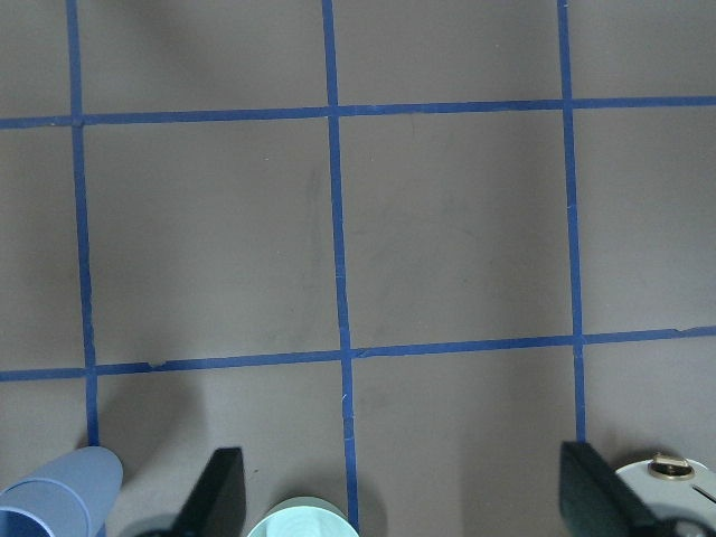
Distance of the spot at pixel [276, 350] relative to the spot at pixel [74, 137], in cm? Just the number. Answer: 27.8
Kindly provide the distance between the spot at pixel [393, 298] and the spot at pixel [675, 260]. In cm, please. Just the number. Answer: 29.7
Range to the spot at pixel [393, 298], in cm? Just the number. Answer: 51.7
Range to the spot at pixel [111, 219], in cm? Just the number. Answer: 49.3
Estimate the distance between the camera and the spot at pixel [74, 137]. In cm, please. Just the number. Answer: 48.7
